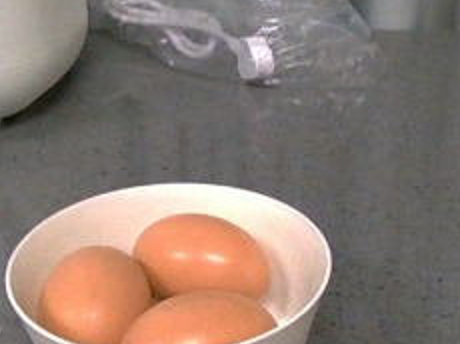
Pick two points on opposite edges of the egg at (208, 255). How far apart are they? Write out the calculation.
Real size ≈ 5.3 cm
Opposite edges: (134, 254), (266, 257)
Size in the image = sqrt((266 - 134)^2 + (257 - 254)^2) = 132 px
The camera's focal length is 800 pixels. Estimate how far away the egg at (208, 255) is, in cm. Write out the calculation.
Distance = focal length * real size / size in the image = 800 * 5.3 / 132 = 32.1 cm
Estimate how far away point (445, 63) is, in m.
0.64
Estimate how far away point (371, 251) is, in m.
0.39
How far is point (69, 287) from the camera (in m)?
0.29
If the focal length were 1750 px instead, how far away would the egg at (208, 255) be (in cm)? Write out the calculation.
Distance = focal length * real size / size in the image = 1750 * 5.3 / 132 = 70.3 cm
